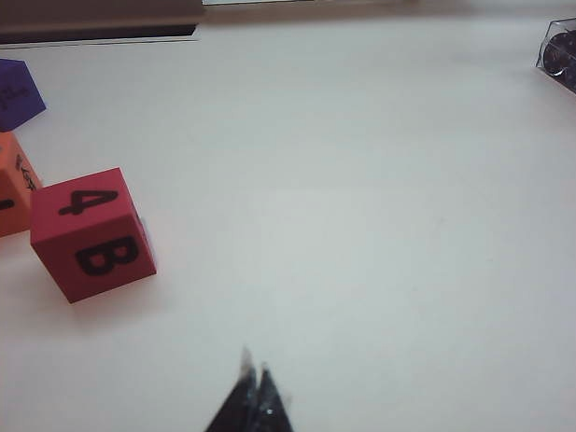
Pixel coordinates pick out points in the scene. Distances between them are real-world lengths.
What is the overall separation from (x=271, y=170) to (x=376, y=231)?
4.15 inches

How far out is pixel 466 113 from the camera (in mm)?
388

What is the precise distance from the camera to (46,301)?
25.5 centimetres

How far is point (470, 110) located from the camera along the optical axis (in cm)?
39.2

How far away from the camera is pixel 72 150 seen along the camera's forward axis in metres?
0.38

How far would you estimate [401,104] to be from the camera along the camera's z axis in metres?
0.41

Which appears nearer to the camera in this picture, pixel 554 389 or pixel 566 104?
pixel 554 389

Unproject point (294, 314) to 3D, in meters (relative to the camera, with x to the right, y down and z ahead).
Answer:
(0.004, 0.055, 0.236)

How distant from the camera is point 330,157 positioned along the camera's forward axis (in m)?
0.35

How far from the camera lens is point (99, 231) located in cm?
23.3

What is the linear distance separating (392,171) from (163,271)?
18.5 cm

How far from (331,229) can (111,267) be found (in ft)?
0.45

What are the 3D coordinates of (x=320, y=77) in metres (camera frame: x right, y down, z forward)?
(0.036, -0.151, 0.463)

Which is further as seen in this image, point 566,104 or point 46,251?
point 566,104

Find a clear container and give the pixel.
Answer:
[567,50]

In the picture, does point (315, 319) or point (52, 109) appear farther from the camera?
point (52, 109)

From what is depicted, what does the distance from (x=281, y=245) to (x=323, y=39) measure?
369mm

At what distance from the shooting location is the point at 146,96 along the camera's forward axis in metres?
0.46
